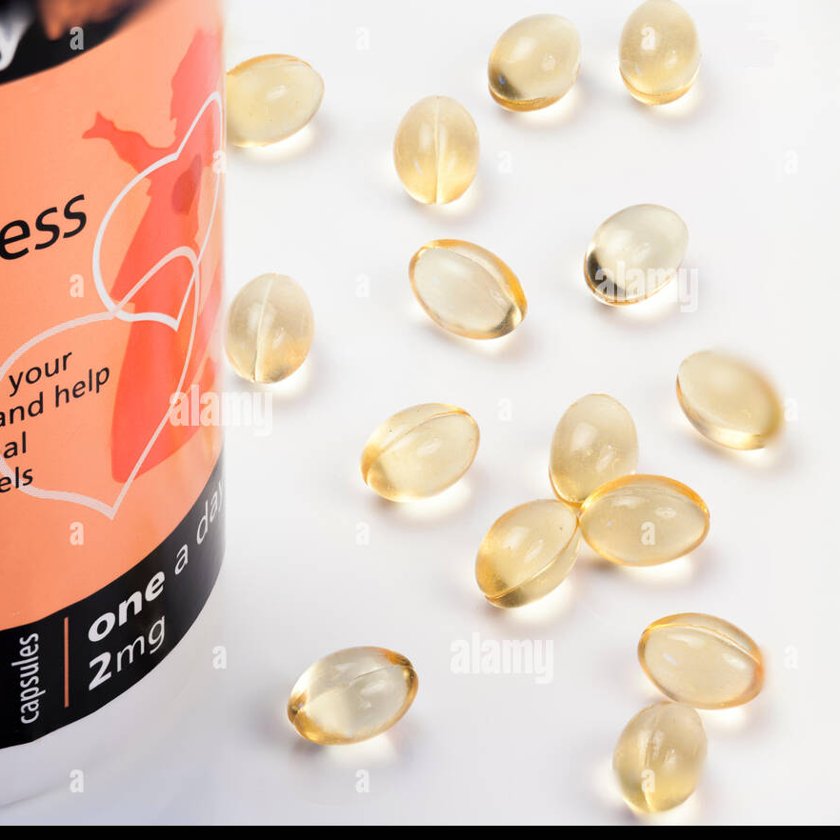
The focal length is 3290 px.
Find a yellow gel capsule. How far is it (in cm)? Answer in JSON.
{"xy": [643, 519], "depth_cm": 25.8}
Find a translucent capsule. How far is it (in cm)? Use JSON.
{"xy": [352, 695], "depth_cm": 24.4}
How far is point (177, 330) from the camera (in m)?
0.223
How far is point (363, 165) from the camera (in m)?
0.292
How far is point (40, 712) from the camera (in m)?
0.228
